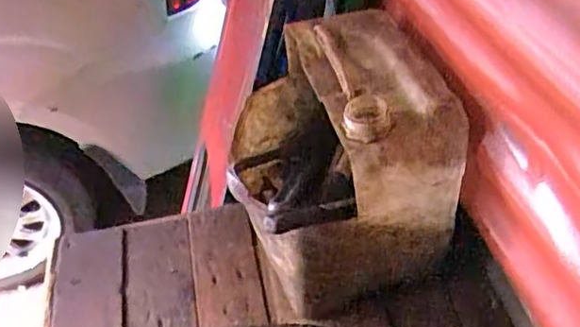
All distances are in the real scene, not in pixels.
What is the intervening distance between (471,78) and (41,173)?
1195 millimetres

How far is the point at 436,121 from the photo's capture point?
0.693 m

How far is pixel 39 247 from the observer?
1689 millimetres

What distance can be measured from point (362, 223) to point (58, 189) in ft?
3.595

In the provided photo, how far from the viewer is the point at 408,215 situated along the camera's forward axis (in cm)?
73.6

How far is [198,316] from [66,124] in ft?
2.688

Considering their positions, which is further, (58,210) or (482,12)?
(58,210)

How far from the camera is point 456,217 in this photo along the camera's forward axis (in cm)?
79.9

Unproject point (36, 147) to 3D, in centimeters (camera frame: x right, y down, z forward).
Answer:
(-60.9, -3.8, 154.6)

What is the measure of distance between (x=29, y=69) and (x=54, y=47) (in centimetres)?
7.9

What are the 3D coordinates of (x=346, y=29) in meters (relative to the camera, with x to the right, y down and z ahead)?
(0.075, -0.175, 0.805)

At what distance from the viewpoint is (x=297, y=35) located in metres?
0.817

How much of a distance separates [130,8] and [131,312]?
86.8 centimetres

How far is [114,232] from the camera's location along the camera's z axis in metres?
0.966

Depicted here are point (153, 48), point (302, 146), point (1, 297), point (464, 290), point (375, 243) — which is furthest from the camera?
point (1, 297)

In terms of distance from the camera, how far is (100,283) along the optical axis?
2.936 feet

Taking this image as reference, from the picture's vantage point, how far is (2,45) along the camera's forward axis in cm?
147.7

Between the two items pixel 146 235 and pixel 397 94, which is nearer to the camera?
pixel 397 94

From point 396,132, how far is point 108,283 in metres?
0.473

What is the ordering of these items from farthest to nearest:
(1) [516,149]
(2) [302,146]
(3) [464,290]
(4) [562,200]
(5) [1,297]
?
1. (5) [1,297]
2. (2) [302,146]
3. (3) [464,290]
4. (1) [516,149]
5. (4) [562,200]

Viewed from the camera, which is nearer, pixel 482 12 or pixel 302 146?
pixel 482 12

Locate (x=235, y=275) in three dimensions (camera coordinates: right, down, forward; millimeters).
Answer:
(-76, 159, 884)

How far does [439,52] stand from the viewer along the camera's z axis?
80.0cm
